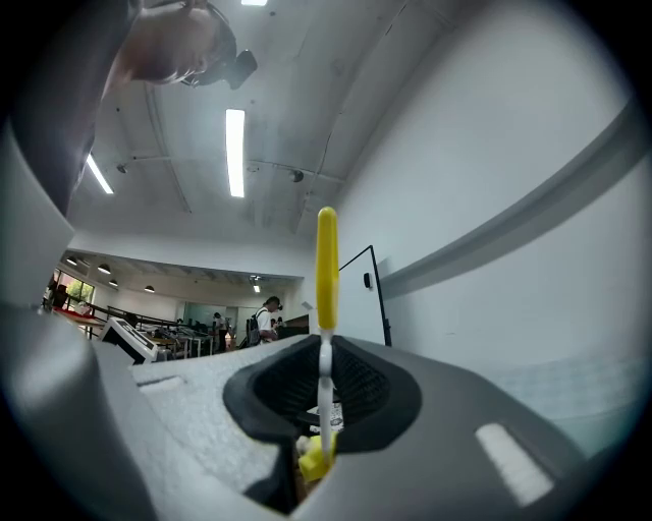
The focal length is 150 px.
Prompt: Distance of the brush at pixel (327,270) from the lens in m?
Response: 0.11 m.

Prompt: i need the depth for the spot at pixel (297,275)
Answer in m.
Response: 3.23 m.

Prompt: In this picture, how far from the camera is the spot at pixel (467,306) in m?
Response: 0.74 m.

Prompt: What's the camera depth reading for the spot at pixel (398,170) in m?
Response: 1.20 m.

Prompt: Along the viewing direction, how far away is the spot at pixel (390,148) in m?
Response: 1.30 m.

